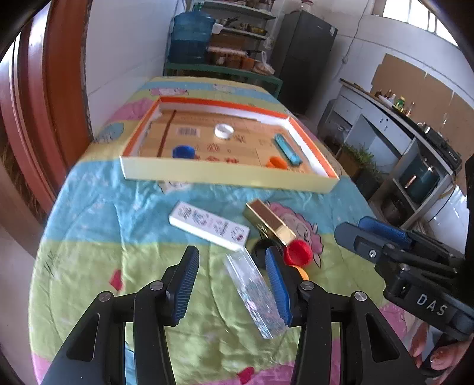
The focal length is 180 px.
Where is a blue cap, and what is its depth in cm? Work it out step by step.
Position in the image: (180, 151)
Opposite edges: (172, 151), (195, 152)
Apparent size = √((195 − 172)² + (152 − 151)²) = 23 px
Physical size ≈ 3.0 cm
Distance from the camera = focal length × physical size / apparent size = 180 × 3.0 / 23 = 23.5 cm
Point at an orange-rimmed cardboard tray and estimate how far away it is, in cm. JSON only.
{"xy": [175, 120], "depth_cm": 29.8}
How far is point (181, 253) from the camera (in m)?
0.155
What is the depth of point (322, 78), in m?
1.800
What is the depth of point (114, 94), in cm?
29.2
